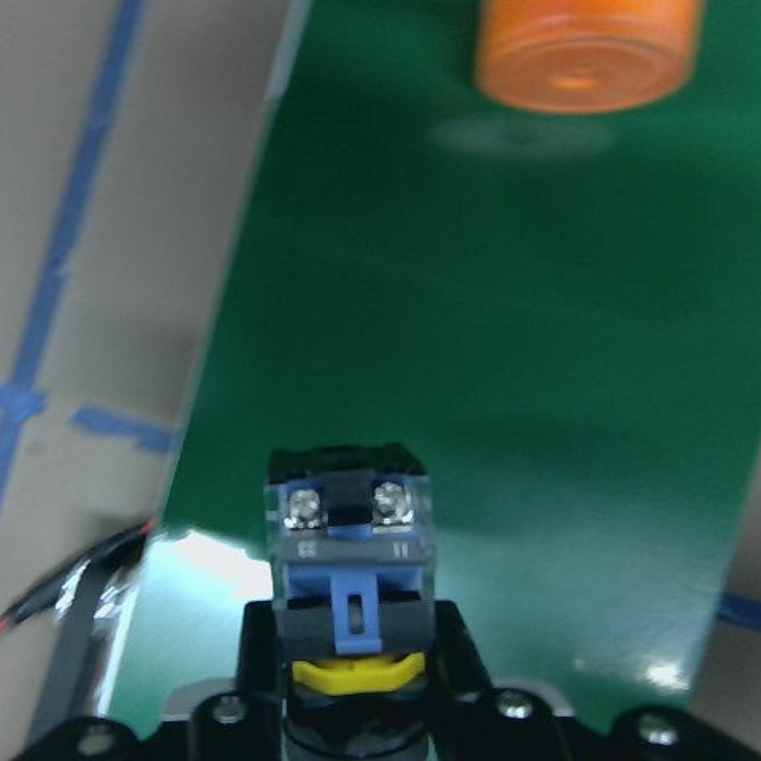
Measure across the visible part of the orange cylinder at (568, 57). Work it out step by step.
True size ≈ 5.1 cm
Endpoints: (478, 57), (695, 57)
Size in pixels = 695 - 478 = 217 px
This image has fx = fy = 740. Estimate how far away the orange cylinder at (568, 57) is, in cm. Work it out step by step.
Depth = focal length * true size / size in pixels = 740 * 5.1 / 217 = 17.4 cm
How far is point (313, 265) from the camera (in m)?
0.19
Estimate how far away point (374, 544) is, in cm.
13.1
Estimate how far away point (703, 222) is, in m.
0.19
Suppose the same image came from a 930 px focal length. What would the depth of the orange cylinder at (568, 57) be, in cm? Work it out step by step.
Depth = focal length * true size / size in pixels = 930 * 5.1 / 217 = 21.9 cm
